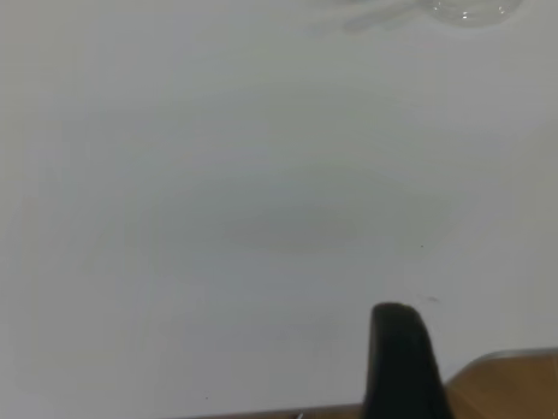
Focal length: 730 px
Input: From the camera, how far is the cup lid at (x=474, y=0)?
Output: 56.7 centimeters from the camera.
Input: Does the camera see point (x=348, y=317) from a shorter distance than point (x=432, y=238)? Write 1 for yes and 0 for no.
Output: 1
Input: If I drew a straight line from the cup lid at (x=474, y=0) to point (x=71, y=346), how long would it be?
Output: Somewhere around 38.8 centimeters.
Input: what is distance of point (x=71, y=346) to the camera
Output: Somewhere near 47.8 centimeters.
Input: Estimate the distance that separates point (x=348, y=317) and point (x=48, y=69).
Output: Around 49.6 centimeters, point to point.
